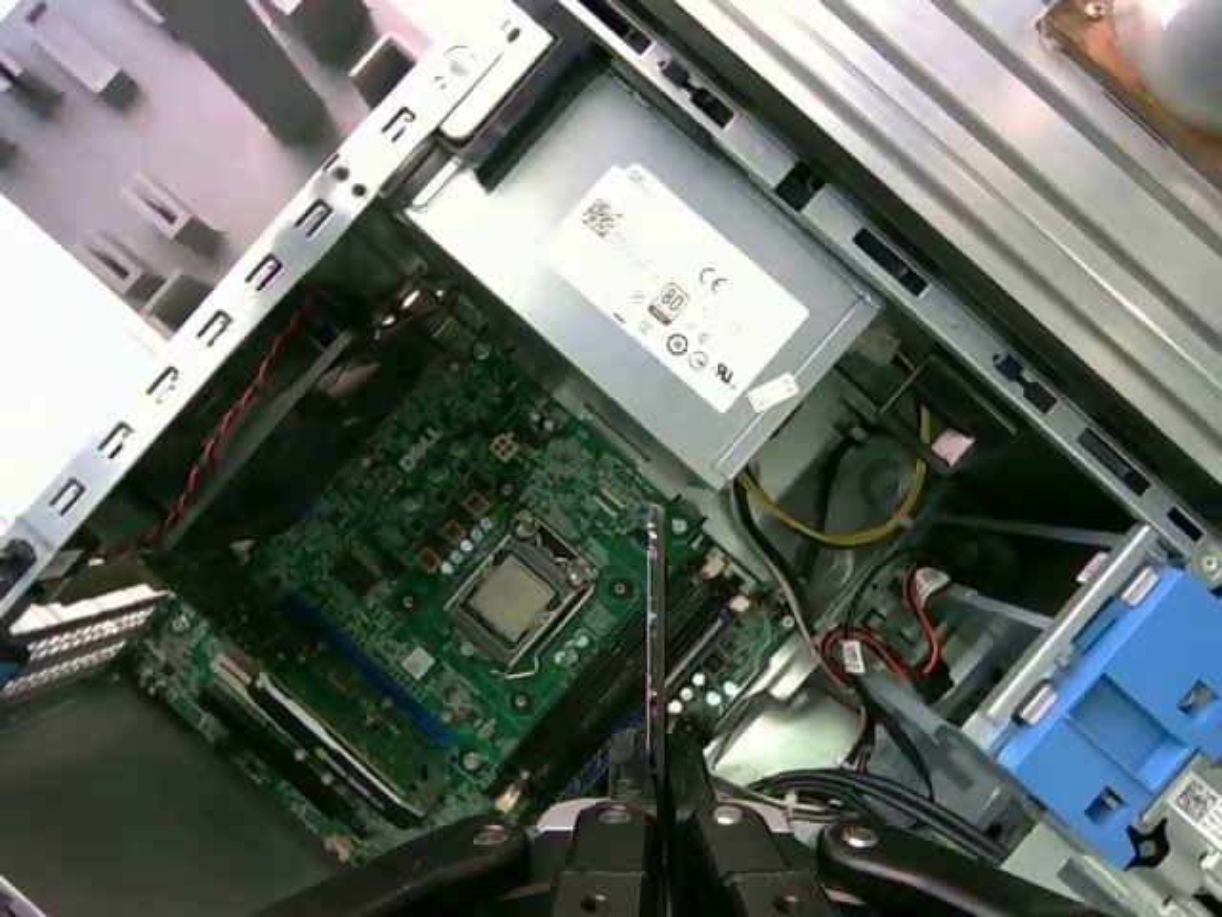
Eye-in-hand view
estimated 3D distance, the green motherboard at (405, 639) to the CPU socket at (531, 583): 7 cm
the CPU socket at (531, 583) span across: 7 cm
the green motherboard at (405, 639) observed depth: 38 cm
